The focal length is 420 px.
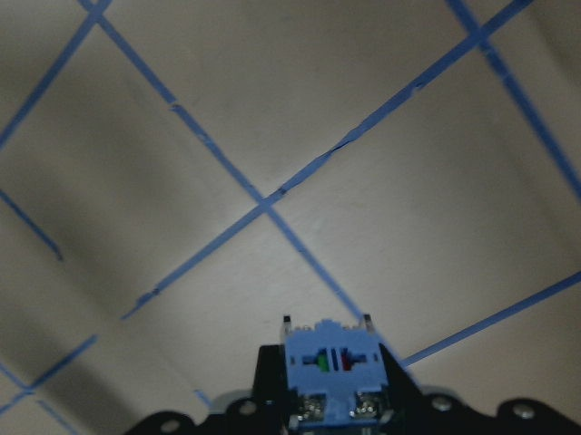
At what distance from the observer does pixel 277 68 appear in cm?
37.5

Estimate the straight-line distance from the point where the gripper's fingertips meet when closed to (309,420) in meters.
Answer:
0.045

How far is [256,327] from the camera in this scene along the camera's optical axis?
19.25 inches

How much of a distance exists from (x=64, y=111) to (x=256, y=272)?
0.846ft

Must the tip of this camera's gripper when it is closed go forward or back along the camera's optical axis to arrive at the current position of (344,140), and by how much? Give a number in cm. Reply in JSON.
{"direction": "forward", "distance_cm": 23.0}

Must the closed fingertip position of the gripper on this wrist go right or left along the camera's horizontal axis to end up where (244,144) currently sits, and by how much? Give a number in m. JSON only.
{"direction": "left", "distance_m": 0.060}

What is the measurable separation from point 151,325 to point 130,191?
0.572ft

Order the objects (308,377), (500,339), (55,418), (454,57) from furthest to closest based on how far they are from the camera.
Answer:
1. (55,418)
2. (500,339)
3. (454,57)
4. (308,377)

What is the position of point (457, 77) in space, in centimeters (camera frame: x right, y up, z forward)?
(13.6, 11.6, 35.3)

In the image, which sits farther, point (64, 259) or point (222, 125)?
point (64, 259)

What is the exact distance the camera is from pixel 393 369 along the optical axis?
0.127 meters

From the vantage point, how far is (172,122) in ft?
1.351

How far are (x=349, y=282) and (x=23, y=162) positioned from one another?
14.92 inches

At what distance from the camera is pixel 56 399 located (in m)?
0.597

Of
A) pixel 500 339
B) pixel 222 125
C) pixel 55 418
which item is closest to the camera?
pixel 222 125

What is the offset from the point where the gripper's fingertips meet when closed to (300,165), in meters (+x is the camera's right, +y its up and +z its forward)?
(-0.007, 0.108, 0.246)

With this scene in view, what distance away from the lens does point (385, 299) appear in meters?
0.446

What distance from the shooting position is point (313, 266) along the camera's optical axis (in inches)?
17.55

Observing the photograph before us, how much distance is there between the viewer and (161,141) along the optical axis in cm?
42.1

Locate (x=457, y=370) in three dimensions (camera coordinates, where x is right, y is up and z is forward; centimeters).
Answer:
(17.9, -17.3, 46.5)

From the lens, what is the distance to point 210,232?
0.451 metres

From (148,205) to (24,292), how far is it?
9.03 inches

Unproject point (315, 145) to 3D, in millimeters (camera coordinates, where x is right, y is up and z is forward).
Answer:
(18, 65, 396)

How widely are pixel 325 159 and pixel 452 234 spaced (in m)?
0.143

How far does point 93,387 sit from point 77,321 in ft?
0.361

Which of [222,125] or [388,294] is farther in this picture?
[388,294]
